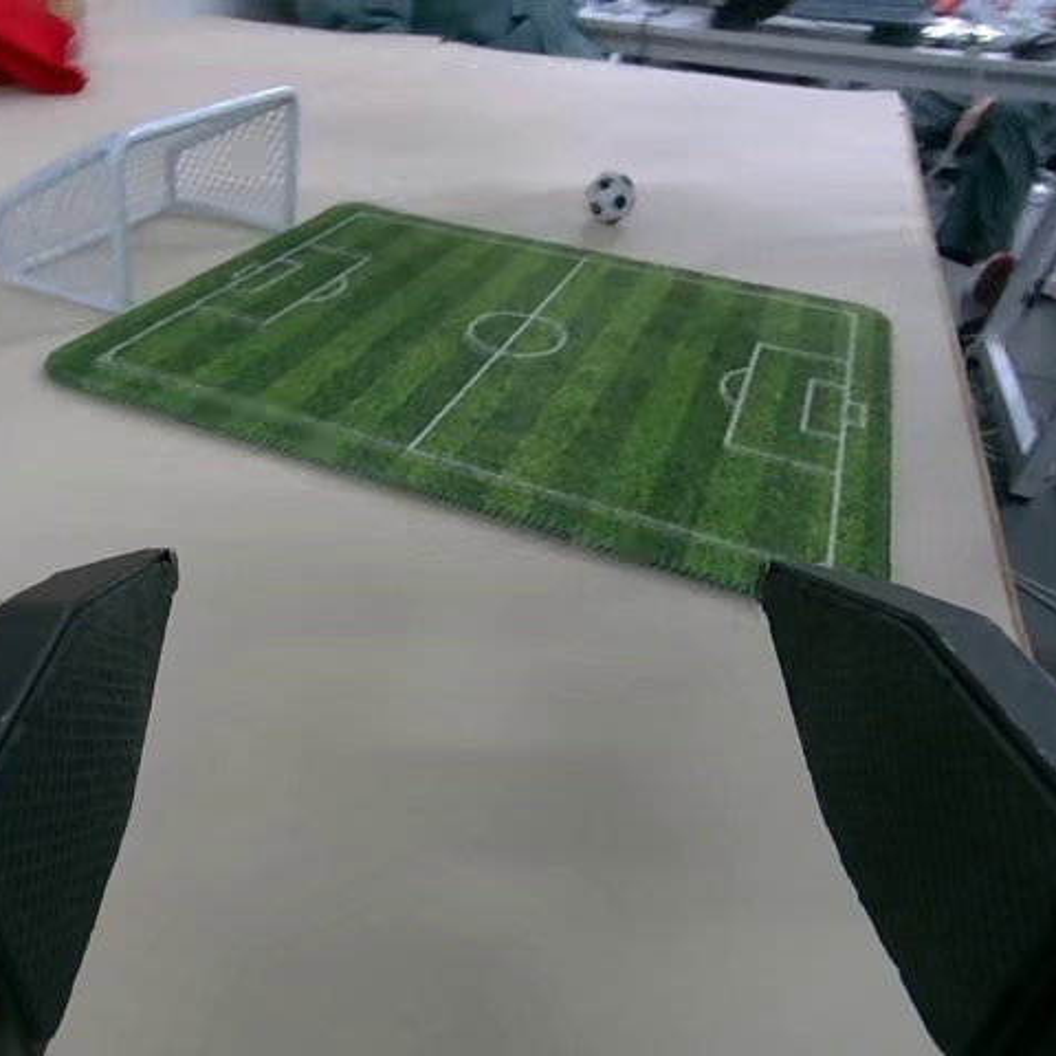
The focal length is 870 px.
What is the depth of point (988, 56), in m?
1.260
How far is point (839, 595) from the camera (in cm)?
8.4
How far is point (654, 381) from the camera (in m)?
0.267
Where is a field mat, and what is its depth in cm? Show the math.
Position in the image: (518, 364)
Edge pixels: (129, 313), (890, 468)
Apparent size = √((890 - 129)² + (468 - 313)²) = 777 px
Physical size ≈ 23.7 cm
Distance = focal length · physical size / apparent size = 870 · 23.7 / 777 = 26.5 cm
